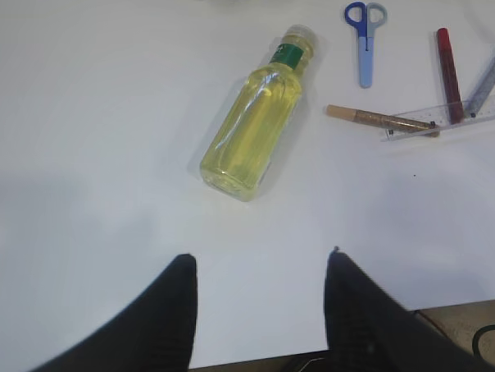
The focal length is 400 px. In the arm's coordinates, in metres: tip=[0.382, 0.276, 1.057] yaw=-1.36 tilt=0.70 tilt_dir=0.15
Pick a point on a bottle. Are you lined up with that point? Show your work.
Bottle: pixel (236, 159)
Spot straight below the gripper: (242, 304)
Offset right in the picture ≈ -0.010 m
Offset up in the picture ≈ 0.131 m
Picture right, in the arm's axes = (cos(yaw), sin(yaw)) = (cos(-1.36), sin(-1.36)) = (0.209, -0.978)
Picture up, in the arm's axes = (-sin(yaw), cos(yaw)) = (0.978, 0.209)
Move = offset right × picture right + offset up × picture up = -0.010 × (0.209, -0.978) + 0.131 × (0.978, 0.209) = (0.126, 0.037) m
Goal = tip + move = (0.382, 0.276) + (0.126, 0.037) = (0.508, 0.313) m
Length of the move = √(0.126² + 0.037²) = 0.131 m
Lined up (within 0.02 m)? 0.131 ≥ 0.02, so no
